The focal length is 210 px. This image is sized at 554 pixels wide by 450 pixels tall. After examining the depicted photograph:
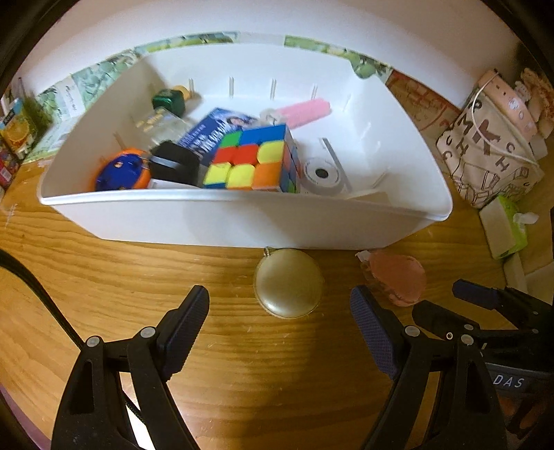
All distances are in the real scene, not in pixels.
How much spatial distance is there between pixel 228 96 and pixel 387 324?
12.42 inches

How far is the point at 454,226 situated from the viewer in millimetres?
224

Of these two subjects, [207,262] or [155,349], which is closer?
[155,349]

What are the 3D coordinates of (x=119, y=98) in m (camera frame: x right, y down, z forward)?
(-0.177, -0.150, 0.153)

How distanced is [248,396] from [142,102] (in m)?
0.340

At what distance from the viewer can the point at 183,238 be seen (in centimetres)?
14.7

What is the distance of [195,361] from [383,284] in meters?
0.165

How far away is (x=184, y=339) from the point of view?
77 millimetres

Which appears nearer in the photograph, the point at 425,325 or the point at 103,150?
the point at 425,325

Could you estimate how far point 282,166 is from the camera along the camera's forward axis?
12.5 centimetres

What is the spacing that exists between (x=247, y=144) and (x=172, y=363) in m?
0.137

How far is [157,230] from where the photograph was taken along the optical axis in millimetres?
132

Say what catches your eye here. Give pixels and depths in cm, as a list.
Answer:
- gold round case (288, 282): 15.0 cm
- white bin (242, 222): 12.0 cm
- colour cube (252, 161): 13.1 cm
- blue box (211, 133): 17.6 cm
- wooden table (242, 374): 13.1 cm

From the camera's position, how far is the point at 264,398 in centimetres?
12.5

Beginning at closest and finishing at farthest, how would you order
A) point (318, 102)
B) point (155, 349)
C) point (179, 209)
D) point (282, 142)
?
point (155, 349)
point (179, 209)
point (282, 142)
point (318, 102)

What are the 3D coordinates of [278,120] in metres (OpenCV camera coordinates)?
(0.001, -0.123, 0.214)

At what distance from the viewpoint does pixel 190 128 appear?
0.177 meters

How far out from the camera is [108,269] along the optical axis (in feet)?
0.476
